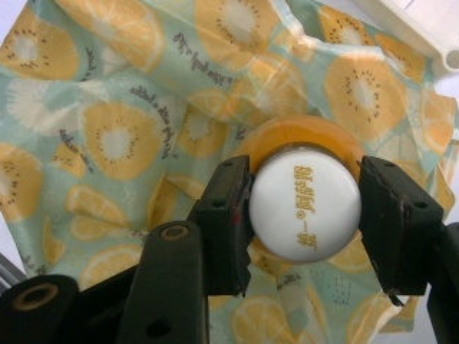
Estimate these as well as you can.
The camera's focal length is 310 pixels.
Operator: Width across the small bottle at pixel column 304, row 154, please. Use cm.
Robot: To grasp the small bottle at pixel column 304, row 154, the gripper must open about 3.3 centimetres.
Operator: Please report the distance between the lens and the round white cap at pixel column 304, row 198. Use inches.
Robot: The z-distance from the camera to the round white cap at pixel column 304, row 198 is 3.6 inches.
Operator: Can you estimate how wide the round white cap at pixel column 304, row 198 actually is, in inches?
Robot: From the image, the width of the round white cap at pixel column 304, row 198 is estimated at 1.3 inches.
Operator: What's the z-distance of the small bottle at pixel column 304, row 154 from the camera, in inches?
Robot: The small bottle at pixel column 304, row 154 lies at roughly 3.6 inches from the camera.
